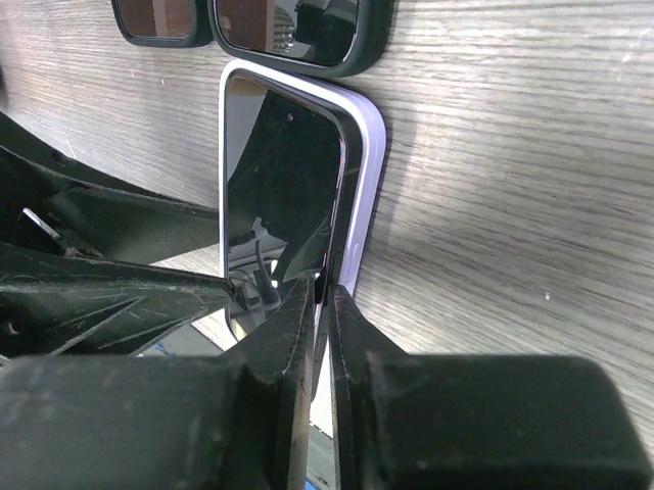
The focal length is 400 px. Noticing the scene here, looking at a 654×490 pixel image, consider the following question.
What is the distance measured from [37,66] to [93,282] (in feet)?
0.979

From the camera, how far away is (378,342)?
89 millimetres

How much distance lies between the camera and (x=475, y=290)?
0.126 m

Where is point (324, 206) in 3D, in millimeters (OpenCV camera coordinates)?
(-1, -13, 135)

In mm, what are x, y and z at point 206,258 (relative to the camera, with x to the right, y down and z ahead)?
(-74, 9, 245)

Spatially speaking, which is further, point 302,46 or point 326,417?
point 326,417

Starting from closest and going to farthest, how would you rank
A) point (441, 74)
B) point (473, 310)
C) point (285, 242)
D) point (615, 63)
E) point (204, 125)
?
point (615, 63) → point (441, 74) → point (473, 310) → point (285, 242) → point (204, 125)

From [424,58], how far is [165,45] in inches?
4.85

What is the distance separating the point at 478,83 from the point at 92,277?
144mm

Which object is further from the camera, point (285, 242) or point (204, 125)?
point (204, 125)

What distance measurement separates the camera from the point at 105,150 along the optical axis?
0.971ft

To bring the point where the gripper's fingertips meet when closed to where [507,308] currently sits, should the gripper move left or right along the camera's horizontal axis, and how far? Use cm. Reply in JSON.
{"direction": "right", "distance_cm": 5.7}

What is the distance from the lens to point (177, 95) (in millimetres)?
204

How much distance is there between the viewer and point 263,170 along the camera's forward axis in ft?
0.508

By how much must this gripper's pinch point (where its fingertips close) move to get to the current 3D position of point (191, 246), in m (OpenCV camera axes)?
(-0.068, -0.017, 0.057)

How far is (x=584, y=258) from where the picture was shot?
10.1 centimetres

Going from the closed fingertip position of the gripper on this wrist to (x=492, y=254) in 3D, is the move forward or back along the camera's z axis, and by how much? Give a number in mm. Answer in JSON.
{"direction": "back", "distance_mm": 31}

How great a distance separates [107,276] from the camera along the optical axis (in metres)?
0.149

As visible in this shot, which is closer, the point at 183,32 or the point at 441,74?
the point at 441,74

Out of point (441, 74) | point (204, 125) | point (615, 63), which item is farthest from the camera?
point (204, 125)

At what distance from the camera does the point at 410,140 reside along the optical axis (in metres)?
0.123

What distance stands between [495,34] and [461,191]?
4.1cm

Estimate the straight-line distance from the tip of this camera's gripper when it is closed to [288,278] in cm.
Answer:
2.0

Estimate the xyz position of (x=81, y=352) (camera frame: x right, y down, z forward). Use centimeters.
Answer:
(-10.6, 4.6, 17.0)

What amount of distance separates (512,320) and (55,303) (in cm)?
16.3

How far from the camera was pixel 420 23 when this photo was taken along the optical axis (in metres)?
0.108

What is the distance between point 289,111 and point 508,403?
0.398ft
